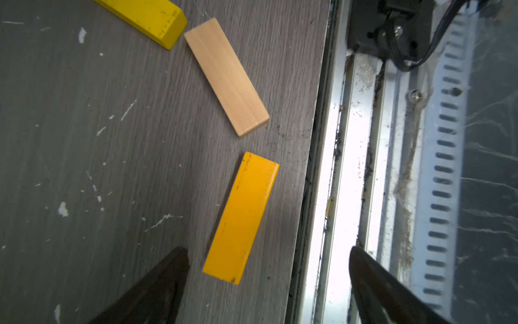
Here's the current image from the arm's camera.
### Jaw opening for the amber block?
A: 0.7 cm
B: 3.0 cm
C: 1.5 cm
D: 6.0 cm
B

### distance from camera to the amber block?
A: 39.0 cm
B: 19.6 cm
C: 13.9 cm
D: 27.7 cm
C

